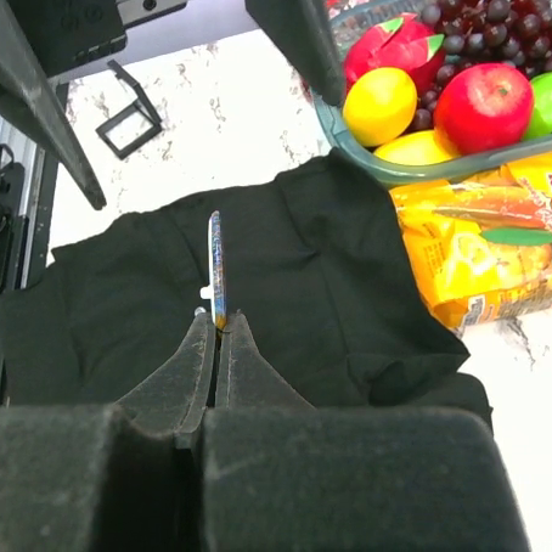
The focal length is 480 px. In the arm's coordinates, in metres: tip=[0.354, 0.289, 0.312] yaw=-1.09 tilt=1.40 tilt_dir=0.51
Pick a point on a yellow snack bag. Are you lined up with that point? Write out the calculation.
Yellow snack bag: at (505, 242)
Spot straight below the gripper: (223, 325)
Offset right in the picture ≈ 0.177 m
Offset up in the picture ≈ 0.142 m
Picture right, in the arm's axes = (cos(yaw), sin(yaw)) = (cos(-1.09), sin(-1.09)) = (0.462, -0.887)
Picture up, in the arm's axes = (-sin(yaw), cos(yaw)) = (0.887, 0.462)
Move = offset right * picture right + offset up * picture up = 0.177 * (0.462, -0.887) + 0.142 * (0.887, 0.462) = (0.208, -0.091) m
Target = tip + move = (0.354, 0.289) + (0.208, -0.091) = (0.562, 0.198) m
Length of the move = sqrt(0.208^2 + (-0.091)^2) = 0.227 m
Lined up (within 0.02 m)? 0.227 >= 0.02, so no
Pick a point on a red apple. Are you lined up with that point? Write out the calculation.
Red apple: at (484, 111)
Spot straight below the gripper: (223, 325)
Offset right in the picture ≈ 0.178 m
Offset up in the picture ≈ 0.243 m
Picture right, in the arm's axes = (cos(yaw), sin(yaw)) = (cos(-1.09), sin(-1.09)) = (0.462, -0.887)
Picture up, in the arm's axes = (-sin(yaw), cos(yaw)) = (0.887, 0.462)
Move = offset right * picture right + offset up * picture up = 0.178 * (0.462, -0.887) + 0.243 * (0.887, 0.462) = (0.298, -0.046) m
Target = tip + move = (0.354, 0.289) + (0.298, -0.046) = (0.652, 0.243) m
Length of the move = sqrt(0.298^2 + (-0.046)^2) = 0.302 m
Lined up (within 0.02 m)? 0.302 >= 0.02, so no
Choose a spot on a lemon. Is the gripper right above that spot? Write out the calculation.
Lemon: at (378, 111)
Spot straight below the gripper: (223, 325)
Offset right in the picture ≈ 0.099 m
Offset up in the picture ≈ 0.285 m
Picture right, in the arm's axes = (cos(yaw), sin(yaw)) = (cos(-1.09), sin(-1.09)) = (0.462, -0.887)
Picture up, in the arm's axes = (-sin(yaw), cos(yaw)) = (0.887, 0.462)
Move = offset right * picture right + offset up * picture up = 0.099 * (0.462, -0.887) + 0.285 * (0.887, 0.462) = (0.299, 0.044) m
Target = tip + move = (0.354, 0.289) + (0.299, 0.044) = (0.653, 0.333) m
Length of the move = sqrt(0.299^2 + 0.044^2) = 0.302 m
Lined up (within 0.02 m)? 0.302 >= 0.02, so no
